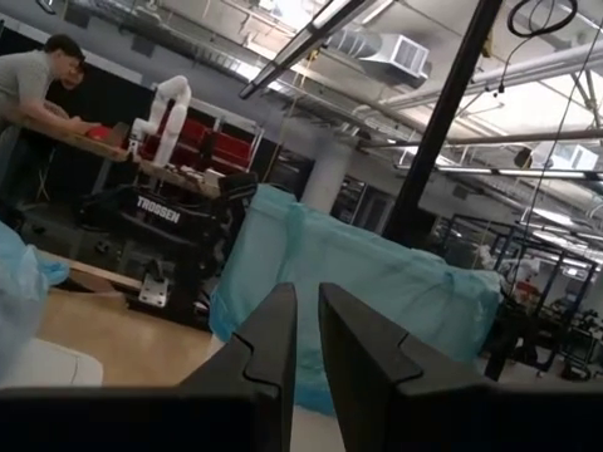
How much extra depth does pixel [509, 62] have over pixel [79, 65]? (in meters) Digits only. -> 0.77
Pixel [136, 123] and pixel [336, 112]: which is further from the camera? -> pixel [336, 112]
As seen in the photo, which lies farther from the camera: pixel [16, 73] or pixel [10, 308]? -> pixel [16, 73]
